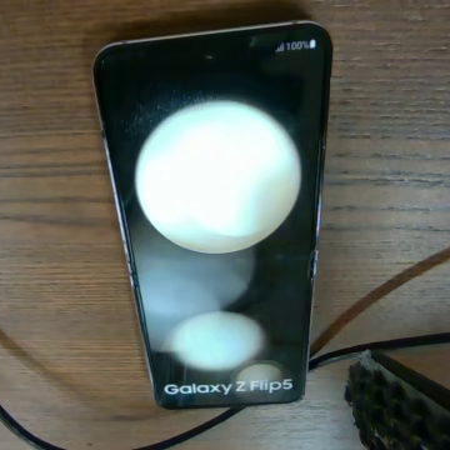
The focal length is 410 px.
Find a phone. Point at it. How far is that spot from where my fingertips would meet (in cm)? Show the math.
Where the fingertips would meet: at (166, 369), depth: about 9.5 cm
Phone: at (213, 98), depth: about 12.3 cm
Forward = object depth - fingertip depth = 12.3 - 9.5 = 2.8 cm
Right of the fingertips: about 1.4 cm
Down from the fingertips: about -7.2 cm
Total distance = sqrt(forward^2 + right^2 + down^2) = sqrt(2.8^2 + 1.4^2 + (-7.2)^2) = 7.9 cm
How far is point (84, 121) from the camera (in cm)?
13.8
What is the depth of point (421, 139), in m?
0.139
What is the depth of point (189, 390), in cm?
18.8
